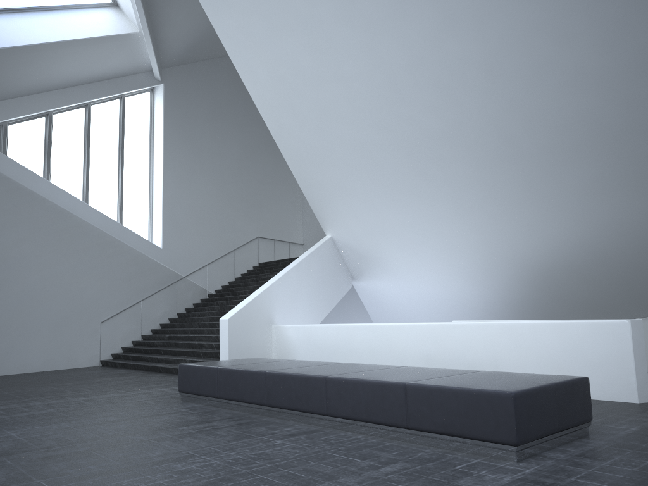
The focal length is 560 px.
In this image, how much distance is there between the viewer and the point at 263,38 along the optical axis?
11703mm

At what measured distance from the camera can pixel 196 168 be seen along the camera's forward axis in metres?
20.8

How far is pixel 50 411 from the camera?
26.3 ft

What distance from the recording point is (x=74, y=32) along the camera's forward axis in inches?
588

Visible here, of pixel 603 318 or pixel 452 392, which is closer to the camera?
pixel 452 392

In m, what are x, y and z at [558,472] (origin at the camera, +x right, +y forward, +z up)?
(1.80, 4.30, -1.76)

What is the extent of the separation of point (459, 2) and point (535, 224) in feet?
15.6

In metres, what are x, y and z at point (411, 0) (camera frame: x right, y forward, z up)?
(1.36, 8.70, 3.76)

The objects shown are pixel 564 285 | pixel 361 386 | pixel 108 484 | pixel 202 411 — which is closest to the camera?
pixel 108 484

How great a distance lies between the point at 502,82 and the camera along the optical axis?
8856mm

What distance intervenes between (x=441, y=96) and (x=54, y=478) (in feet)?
26.8

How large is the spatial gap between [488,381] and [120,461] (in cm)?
348

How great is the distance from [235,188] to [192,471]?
1855cm

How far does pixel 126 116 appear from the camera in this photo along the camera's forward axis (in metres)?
19.1

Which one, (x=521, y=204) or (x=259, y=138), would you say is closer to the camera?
(x=521, y=204)

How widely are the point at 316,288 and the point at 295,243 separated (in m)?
10.0

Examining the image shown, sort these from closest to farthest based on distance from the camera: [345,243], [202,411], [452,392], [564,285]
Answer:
[452,392], [202,411], [564,285], [345,243]

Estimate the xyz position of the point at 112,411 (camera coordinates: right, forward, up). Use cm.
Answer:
(-296, 787, -236)

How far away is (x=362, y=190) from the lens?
45.9 feet

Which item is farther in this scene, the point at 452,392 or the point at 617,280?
the point at 617,280

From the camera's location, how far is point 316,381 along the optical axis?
642 cm

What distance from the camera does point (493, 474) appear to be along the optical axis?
14.1 feet

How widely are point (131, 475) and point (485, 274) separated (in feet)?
34.7
